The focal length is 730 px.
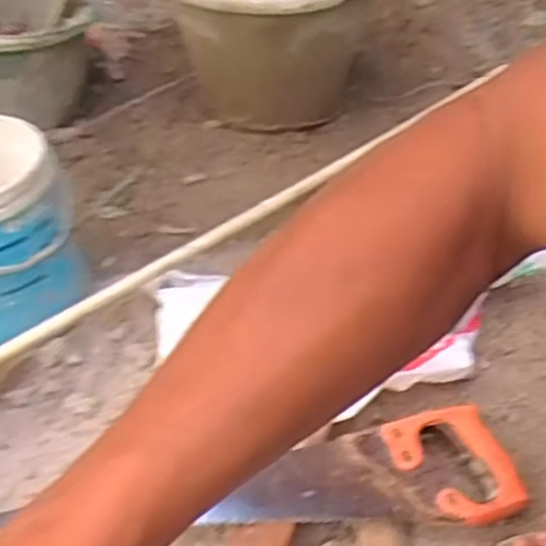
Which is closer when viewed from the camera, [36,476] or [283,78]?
[36,476]

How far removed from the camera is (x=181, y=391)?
0.868ft

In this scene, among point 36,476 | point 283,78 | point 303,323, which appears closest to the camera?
point 303,323

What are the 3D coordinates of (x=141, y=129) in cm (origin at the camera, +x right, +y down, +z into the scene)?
(-17.8, -19.3, 106.1)

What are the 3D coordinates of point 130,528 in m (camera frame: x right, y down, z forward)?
(-0.049, 0.088, 0.247)

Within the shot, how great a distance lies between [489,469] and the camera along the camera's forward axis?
61.7 cm

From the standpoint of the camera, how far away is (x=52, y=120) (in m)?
1.057

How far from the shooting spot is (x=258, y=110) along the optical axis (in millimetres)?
1051

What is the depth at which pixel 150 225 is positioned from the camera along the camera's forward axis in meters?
0.934

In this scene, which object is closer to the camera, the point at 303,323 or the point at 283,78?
the point at 303,323

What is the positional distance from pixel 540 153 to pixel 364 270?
7.5cm

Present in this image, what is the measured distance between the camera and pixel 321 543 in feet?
2.007

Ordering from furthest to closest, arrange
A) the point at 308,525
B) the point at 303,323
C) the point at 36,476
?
the point at 36,476 > the point at 308,525 > the point at 303,323

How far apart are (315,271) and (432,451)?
17.50 inches

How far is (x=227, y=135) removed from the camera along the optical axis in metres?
1.021

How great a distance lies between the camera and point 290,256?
28.4 cm

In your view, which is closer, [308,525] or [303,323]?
[303,323]

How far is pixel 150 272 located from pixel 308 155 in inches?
11.80

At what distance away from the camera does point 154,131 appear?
3.452 feet

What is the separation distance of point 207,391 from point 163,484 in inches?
1.41

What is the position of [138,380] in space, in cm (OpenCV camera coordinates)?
(-13.8, 11.3, 76.3)

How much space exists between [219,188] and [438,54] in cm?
43.0

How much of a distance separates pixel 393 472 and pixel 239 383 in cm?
39.8
